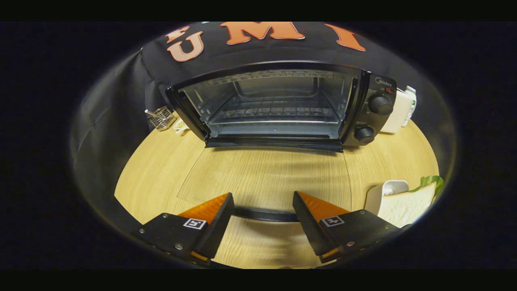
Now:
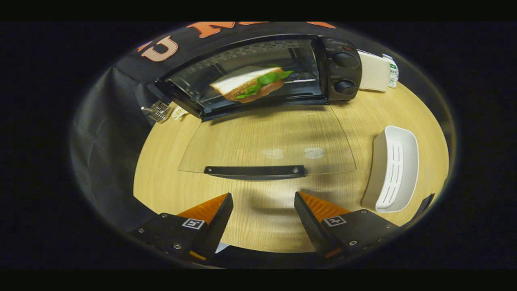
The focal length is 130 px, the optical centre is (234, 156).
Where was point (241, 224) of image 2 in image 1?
[232, 258]
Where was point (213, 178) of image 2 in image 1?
hidden
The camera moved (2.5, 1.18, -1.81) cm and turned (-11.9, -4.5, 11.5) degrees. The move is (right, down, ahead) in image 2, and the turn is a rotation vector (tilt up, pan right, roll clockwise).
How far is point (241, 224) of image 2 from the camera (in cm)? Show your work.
Same point in image 1: (232, 258)
Lens distortion: too large to triangulate
Estimated depth ≈ 17.5 cm
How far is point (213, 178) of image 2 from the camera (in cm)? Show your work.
Same point in image 1: hidden, so can't triangulate
Estimated depth ≈ 23.9 cm
